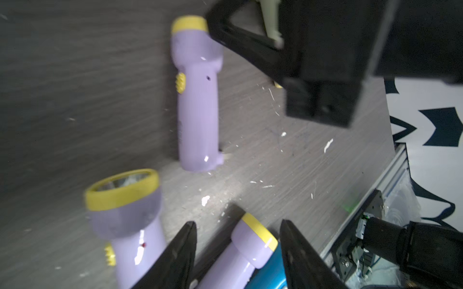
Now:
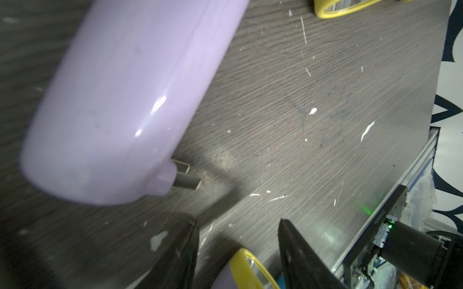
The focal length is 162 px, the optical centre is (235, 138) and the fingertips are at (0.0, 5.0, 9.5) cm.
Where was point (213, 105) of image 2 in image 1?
[229, 133]
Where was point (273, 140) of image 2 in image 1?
[261, 150]
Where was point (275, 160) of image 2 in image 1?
[263, 162]
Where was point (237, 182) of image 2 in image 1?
[243, 173]
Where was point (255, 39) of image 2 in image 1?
[246, 103]
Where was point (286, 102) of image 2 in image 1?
[266, 130]
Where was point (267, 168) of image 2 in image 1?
[259, 166]
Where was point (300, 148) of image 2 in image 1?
[278, 155]
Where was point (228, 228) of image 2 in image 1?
[239, 200]
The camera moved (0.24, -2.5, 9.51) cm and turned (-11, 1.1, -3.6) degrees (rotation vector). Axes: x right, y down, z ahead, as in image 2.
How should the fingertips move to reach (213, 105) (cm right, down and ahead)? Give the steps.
Same point in image 1: (229, 133)
Lens distortion: small
Without the rotation = (229, 133) rotated by (11, -1.1, 3.6) degrees = (227, 101)
Parallax in x = 227 - 213 = 14 px
Pixels from centre = 227 - 235 = -8 px
Depth = (focal length × move right - pixels from centre × move ahead) / parallax = (162 × 0.24 - (-8) × 9.51) / 14 = (38.88 - (-76.08)) / 14 = 114.96 / 14 = 8.2 cm
Right of the camera = (x - centre x) × depth / focal length = (213 - 235) × 8.2 / 162 = -1.1 cm
Down from the camera = (y - centre y) × depth / focal length = (105 - 138) × 8.2 / 162 = -1.7 cm
From the fingertips = (right, down, depth) - fingertips = (-1.1, -1.7, 8.2) - (0.0, 5.0, 9.5) = (-1.1, -6.7, -1.3) cm
Would closing now pinch that exact spot? no
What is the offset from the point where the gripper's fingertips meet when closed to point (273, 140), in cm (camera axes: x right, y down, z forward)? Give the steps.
Same point in image 1: (261, 150)
Lens distortion: small
Without the rotation = (261, 150) rotated by (11, -1.1, 3.6) degrees = (258, 120)
Parallax in y = 120 - 140 = -20 px
Pixels from centre = 120 - 138 = -18 px
Depth = (focal length × move down - pixels from centre × move ahead) / parallax = (162 × (-2.5) - (-18) × 9.51) / (-20) = (-405 - (-171.18)) / (-20) = -233.82 / (-20) = 11.7 cm
Right of the camera = (x - centre x) × depth / focal length = (273 - 235) × 11.7 / 162 = 2.7 cm
Down from the camera = (y - centre y) × depth / focal length = (140 - 138) × 11.7 / 162 = 0.1 cm
From the fingertips = (right, down, depth) - fingertips = (2.7, 0.1, 11.7) - (0.0, 5.0, 9.5) = (2.7, -4.9, 2.2) cm
Would closing now pinch that exact spot? no
